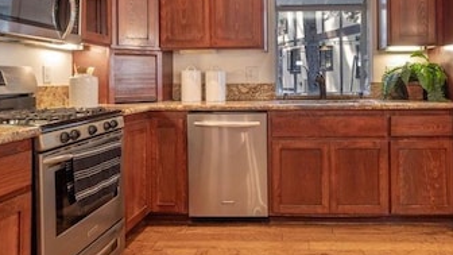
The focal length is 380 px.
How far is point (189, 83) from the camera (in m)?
3.27
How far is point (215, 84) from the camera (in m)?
3.31
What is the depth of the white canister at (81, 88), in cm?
257.2
